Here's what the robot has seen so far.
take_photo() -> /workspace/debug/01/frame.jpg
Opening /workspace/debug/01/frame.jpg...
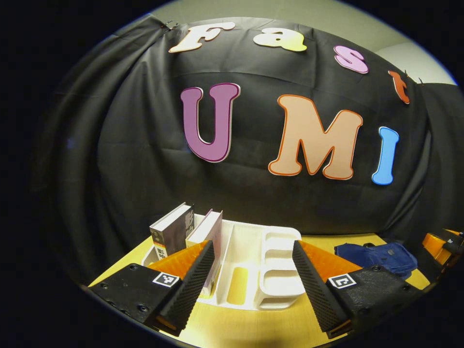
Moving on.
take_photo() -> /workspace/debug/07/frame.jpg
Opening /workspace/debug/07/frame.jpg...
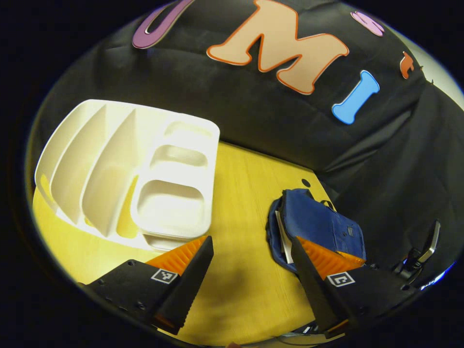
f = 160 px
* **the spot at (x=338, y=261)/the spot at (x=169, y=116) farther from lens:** spot at (x=169, y=116)
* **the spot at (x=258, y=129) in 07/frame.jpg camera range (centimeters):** 50.6
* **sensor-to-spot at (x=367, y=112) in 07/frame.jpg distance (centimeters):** 39.7
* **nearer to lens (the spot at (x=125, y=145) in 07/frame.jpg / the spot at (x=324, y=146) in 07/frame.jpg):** spot at (x=125, y=145) in 07/frame.jpg
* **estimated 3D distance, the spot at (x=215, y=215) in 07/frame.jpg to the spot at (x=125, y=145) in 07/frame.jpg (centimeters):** 28.3
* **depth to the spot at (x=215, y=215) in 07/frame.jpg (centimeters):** 36.6
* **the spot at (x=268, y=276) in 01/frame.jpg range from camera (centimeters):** 23.8
